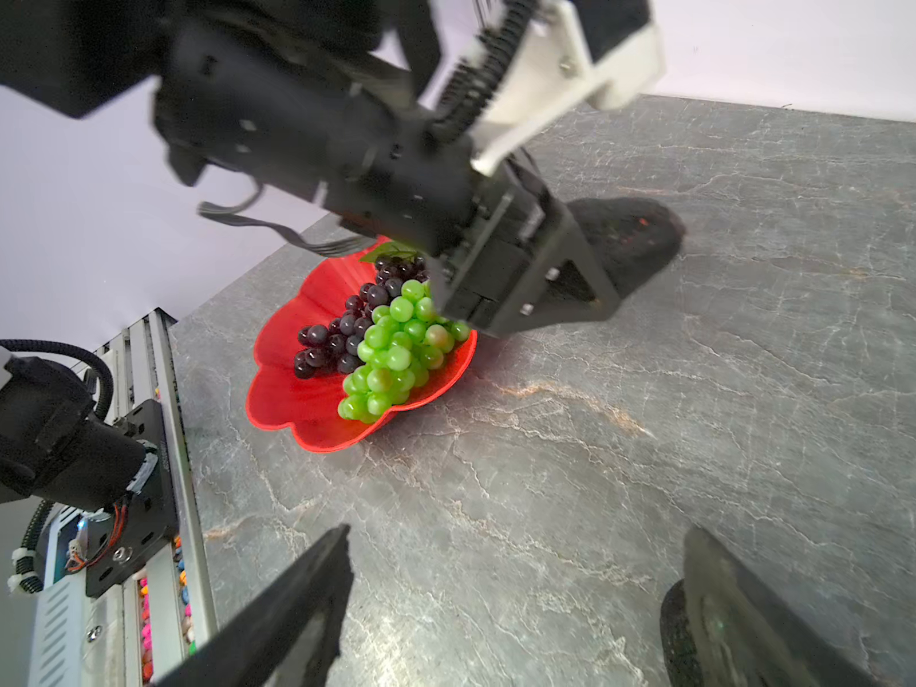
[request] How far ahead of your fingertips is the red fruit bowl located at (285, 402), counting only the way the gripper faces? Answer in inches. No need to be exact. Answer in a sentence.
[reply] The red fruit bowl located at (285, 402) lies ahead of the gripper tips, along the gripper axis, by 8 inches.
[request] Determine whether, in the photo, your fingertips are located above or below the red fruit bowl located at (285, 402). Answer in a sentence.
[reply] The fingertips appear below the red fruit bowl located at (285, 402) in the photo.
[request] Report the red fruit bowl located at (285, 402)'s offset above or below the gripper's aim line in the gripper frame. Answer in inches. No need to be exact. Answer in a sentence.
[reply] The gripper's vertical error to the red fruit bowl located at (285, 402), expressed in its own frame, is 5 inches down.
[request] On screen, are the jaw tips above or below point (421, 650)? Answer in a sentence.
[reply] The jaw tips appear above point (421, 650) in the photo.
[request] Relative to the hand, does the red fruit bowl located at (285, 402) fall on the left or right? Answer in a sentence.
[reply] With the gripper as reference, the red fruit bowl located at (285, 402) sits to the left.
